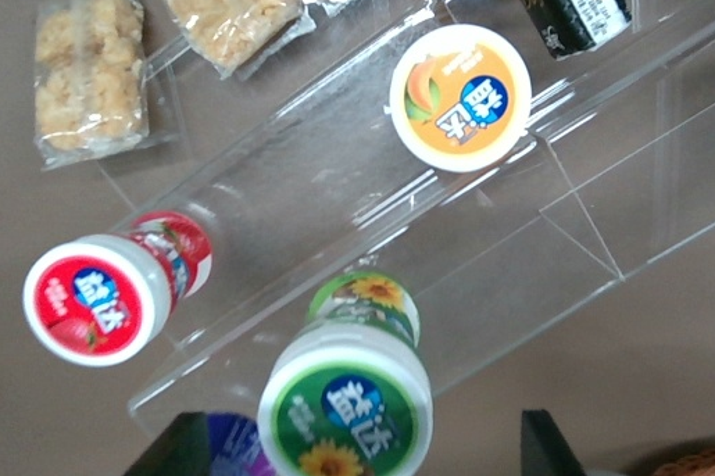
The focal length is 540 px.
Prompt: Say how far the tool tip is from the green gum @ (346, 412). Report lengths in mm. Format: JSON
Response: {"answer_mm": 13}

